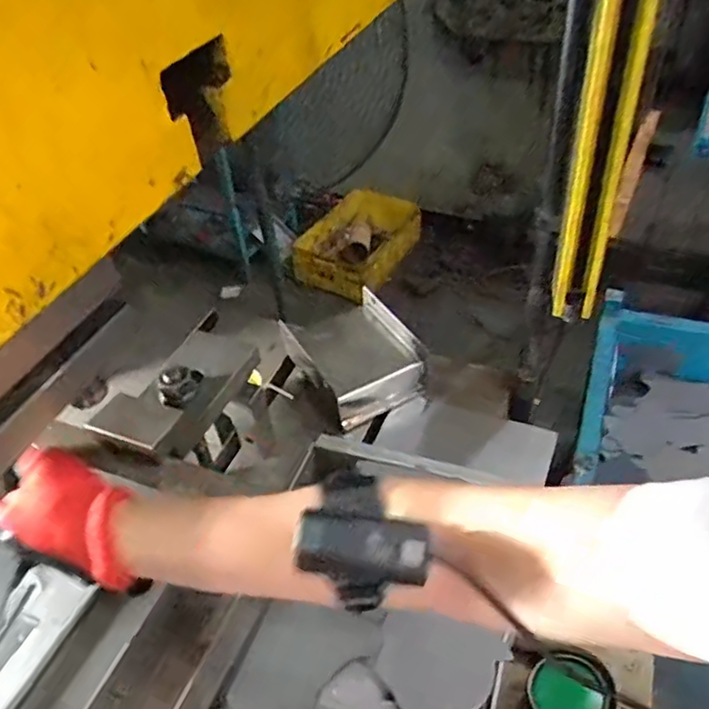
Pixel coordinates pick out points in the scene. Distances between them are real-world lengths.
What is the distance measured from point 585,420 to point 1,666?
1.27 metres

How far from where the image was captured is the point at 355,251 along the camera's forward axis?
2873 millimetres

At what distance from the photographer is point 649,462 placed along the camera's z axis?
1347mm

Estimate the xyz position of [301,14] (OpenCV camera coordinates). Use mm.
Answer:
(-24, -154, 289)

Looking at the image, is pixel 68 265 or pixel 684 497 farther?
pixel 684 497

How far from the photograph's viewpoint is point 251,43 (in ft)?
0.84

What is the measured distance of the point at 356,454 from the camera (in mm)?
696

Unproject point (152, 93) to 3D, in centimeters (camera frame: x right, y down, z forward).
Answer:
(-6.6, -8.5, 20.9)

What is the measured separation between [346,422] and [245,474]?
14.1 centimetres

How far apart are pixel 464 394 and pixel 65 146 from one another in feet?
2.28

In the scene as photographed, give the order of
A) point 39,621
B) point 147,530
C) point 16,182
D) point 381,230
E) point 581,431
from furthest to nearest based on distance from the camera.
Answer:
point 381,230, point 581,431, point 39,621, point 147,530, point 16,182

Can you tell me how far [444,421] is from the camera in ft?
2.64

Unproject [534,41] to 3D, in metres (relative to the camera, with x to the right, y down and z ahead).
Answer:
(0.592, -1.033, 2.104)

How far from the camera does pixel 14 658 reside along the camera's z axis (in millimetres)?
409

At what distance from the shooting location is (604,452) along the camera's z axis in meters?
1.38

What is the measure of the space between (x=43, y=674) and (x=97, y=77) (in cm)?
38.3

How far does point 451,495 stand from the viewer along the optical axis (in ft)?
1.22

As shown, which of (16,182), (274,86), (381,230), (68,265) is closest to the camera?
(16,182)

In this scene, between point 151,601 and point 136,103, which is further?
point 151,601

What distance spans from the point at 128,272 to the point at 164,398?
0.42 metres

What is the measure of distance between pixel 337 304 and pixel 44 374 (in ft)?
7.54

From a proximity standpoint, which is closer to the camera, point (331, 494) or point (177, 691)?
point (331, 494)

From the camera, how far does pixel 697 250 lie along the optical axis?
2.18 metres
